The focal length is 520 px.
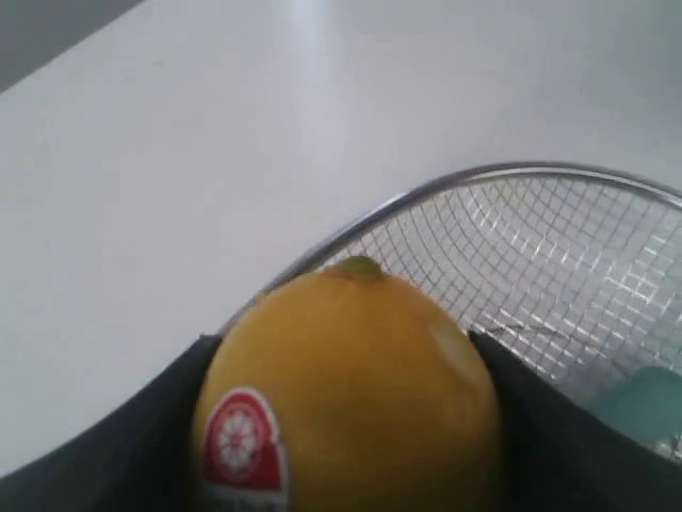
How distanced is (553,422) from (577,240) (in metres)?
0.162

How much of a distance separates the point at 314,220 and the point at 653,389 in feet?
0.586

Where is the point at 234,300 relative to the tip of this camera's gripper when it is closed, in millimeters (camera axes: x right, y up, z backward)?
(-56, -3, -154)

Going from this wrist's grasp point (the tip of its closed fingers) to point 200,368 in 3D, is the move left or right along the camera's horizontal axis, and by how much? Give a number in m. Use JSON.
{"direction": "left", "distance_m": 0.027}

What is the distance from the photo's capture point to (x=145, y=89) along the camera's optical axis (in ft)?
1.256

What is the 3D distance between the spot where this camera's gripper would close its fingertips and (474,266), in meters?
0.129

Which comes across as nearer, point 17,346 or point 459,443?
point 459,443

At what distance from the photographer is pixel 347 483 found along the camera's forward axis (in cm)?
7.4

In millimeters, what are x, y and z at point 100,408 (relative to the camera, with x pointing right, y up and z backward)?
(-112, -82, -249)

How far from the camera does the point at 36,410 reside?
0.256 metres

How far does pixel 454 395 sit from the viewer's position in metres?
0.083

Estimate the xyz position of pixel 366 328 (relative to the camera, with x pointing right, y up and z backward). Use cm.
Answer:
(0.4, -1.6, -8.5)

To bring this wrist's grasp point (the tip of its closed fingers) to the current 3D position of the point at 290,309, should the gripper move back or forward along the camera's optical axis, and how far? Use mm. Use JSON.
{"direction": "back", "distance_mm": 28}

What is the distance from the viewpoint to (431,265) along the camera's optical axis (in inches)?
9.11

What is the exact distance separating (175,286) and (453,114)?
0.202 m

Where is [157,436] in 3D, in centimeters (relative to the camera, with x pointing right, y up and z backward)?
(-2.6, -3.0, -7.7)

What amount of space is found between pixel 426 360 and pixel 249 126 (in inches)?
11.43

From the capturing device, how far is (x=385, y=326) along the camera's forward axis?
8.6 centimetres

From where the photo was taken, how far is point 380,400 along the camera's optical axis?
0.079 m

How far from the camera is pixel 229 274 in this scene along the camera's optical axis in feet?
0.930

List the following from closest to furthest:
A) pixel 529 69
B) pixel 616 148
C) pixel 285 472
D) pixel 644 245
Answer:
pixel 285 472 < pixel 644 245 < pixel 616 148 < pixel 529 69

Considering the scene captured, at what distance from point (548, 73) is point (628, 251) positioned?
181mm

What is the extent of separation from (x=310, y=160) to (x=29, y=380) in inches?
7.55

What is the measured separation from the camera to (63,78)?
401mm

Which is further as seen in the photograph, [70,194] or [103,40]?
[103,40]

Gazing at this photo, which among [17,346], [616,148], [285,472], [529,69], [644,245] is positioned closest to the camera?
[285,472]
